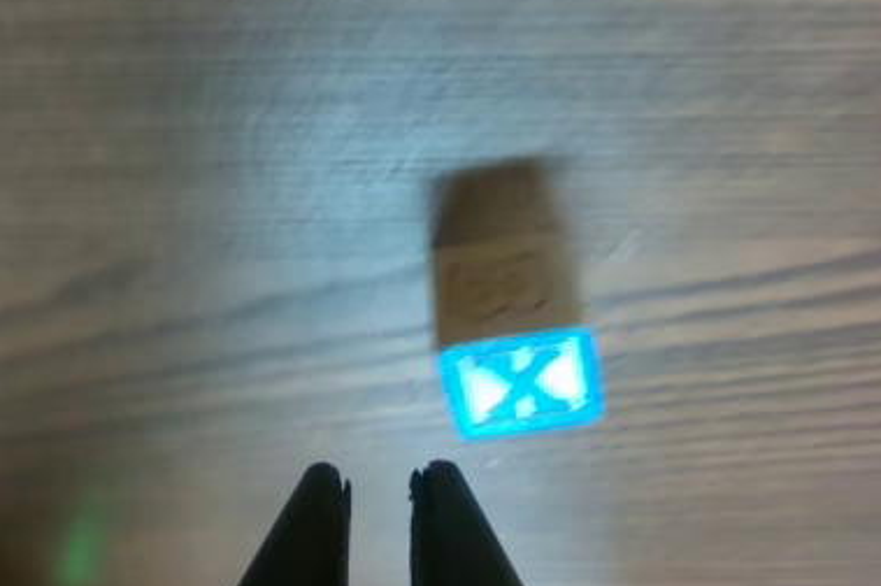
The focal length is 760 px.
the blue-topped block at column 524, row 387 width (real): 2.8 centimeters
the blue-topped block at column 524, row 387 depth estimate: 14.3 centimeters
